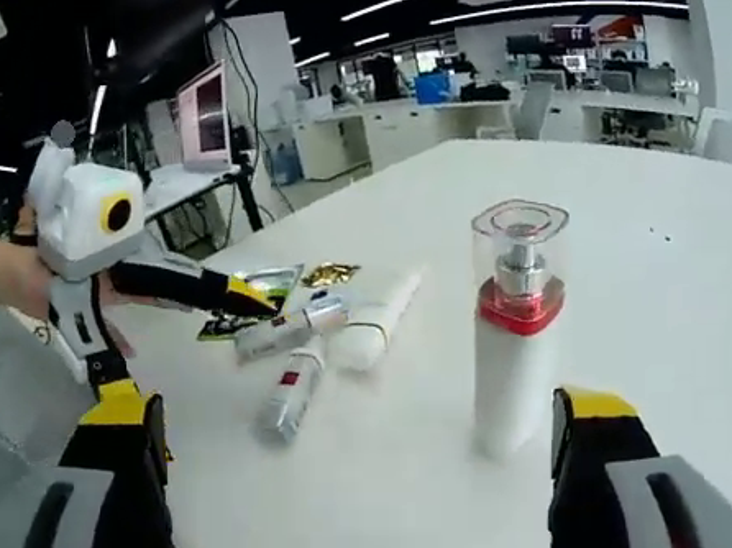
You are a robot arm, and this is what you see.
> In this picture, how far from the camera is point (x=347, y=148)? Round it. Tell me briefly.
The estimated depth of point (x=347, y=148) from the camera is 387 cm.
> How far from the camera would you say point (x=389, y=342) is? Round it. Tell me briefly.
Looking through the camera, point (x=389, y=342) is about 33 cm away.
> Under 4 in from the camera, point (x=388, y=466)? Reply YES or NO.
NO.
